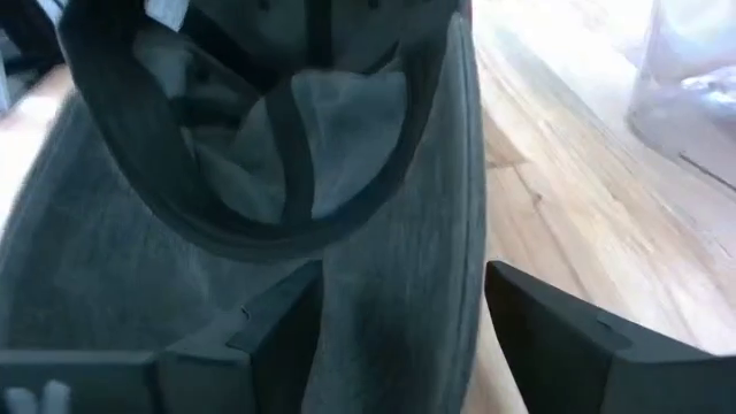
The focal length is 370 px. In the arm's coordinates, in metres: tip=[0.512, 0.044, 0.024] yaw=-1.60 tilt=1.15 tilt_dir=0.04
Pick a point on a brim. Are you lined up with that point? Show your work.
Brim: at (391, 289)
Spot straight below the gripper: (405, 272)
Offset right in the picture ≈ -0.004 m
Offset up in the picture ≈ -0.007 m
Picture right, in the arm's axes = (cos(yaw), sin(yaw)) = (cos(-1.60), sin(-1.60)) = (-0.029, -1.000)
Picture up, in the arm's axes = (-sin(yaw), cos(yaw)) = (1.000, -0.029)
Move = offset right · picture right + offset up · picture up = -0.004 · (-0.029, -1.000) + (-0.007) · (1.000, -0.029) = (-0.007, 0.004) m
Goal = tip + move = (0.512, 0.044) + (-0.007, 0.004) = (0.505, 0.048) m
Length of the move = √((-0.007)² + 0.004²) = 0.008 m
Lined up (within 0.02 m)? 0.008 < 0.02, so yes
